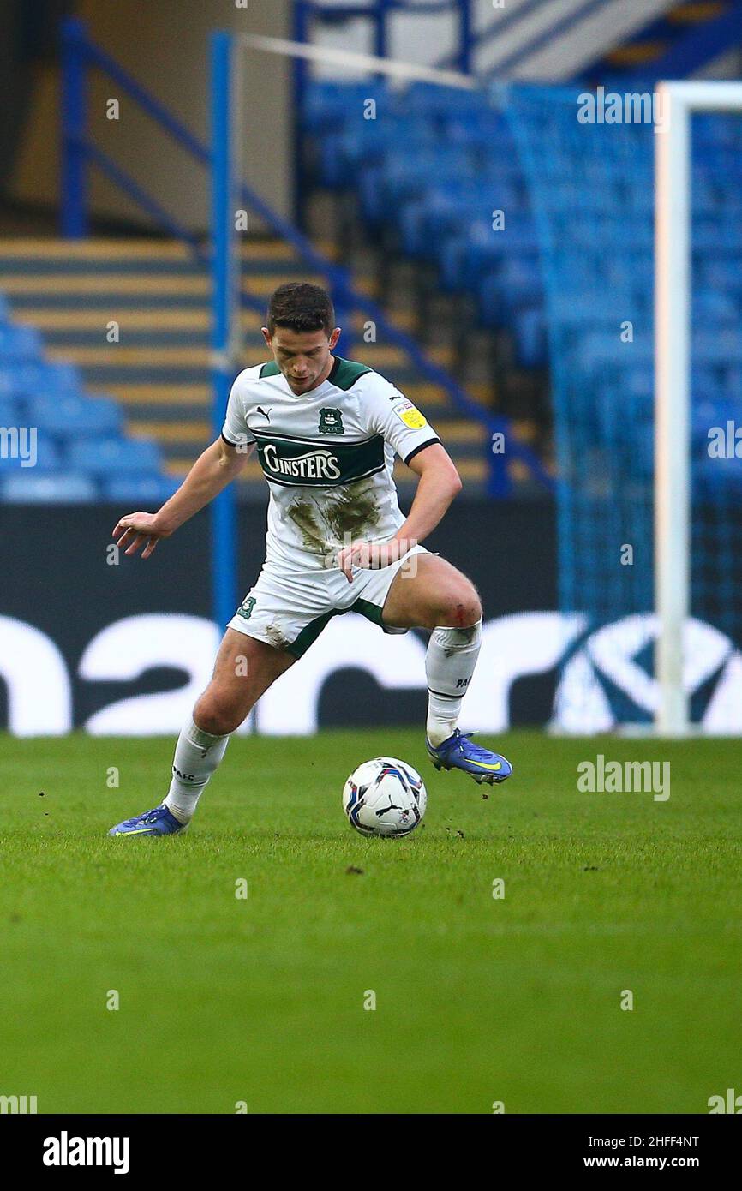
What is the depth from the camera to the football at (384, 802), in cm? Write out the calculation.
Edges: (342, 798), (427, 798)
Actual size across the line of sight ≈ 26.8 cm
Size in the image = 427 - 342 = 85 px
Focal length ≈ 1910 px
Depth = focal length × actual size / size in the image = 1910 × 26.8 / 85 = 602.2 cm
